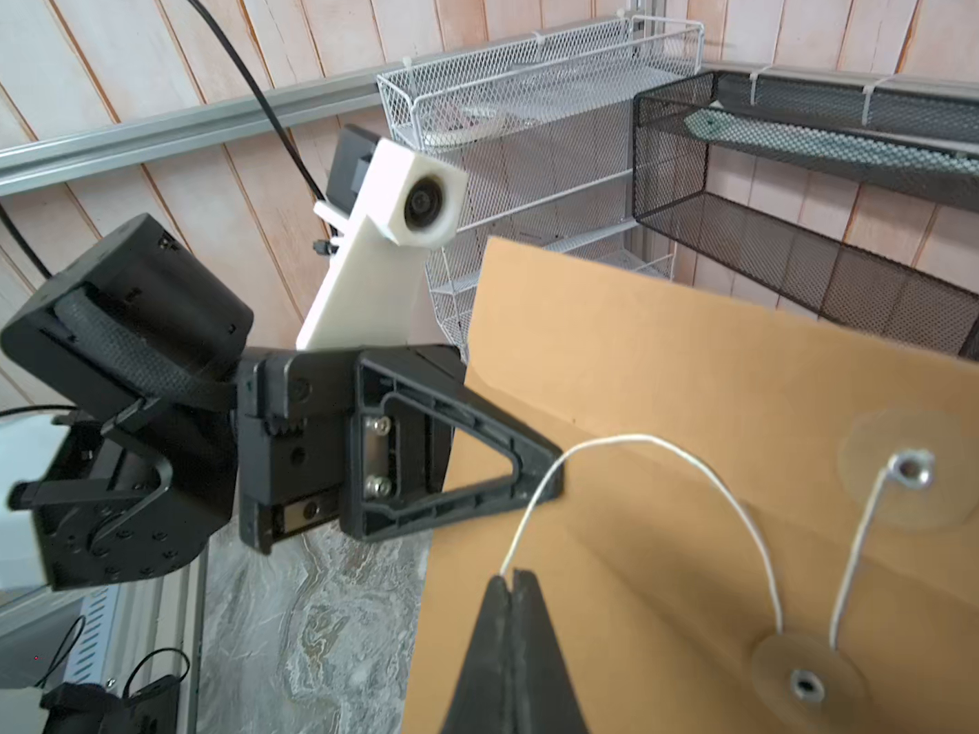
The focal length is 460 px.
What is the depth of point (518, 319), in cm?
14.2
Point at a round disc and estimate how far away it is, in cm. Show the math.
Position in the image: (801, 672)
Edges: (782, 722), (851, 663)
Span in pixels = sqrt((851 - 782)^2 + (722 - 663)^2) = 91 px
True span: about 2.2 cm
Distance from the camera = focal length * true span / span in pixels = 460 * 2.2 / 91 = 11.1 cm
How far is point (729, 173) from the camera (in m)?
0.576
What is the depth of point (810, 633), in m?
0.107
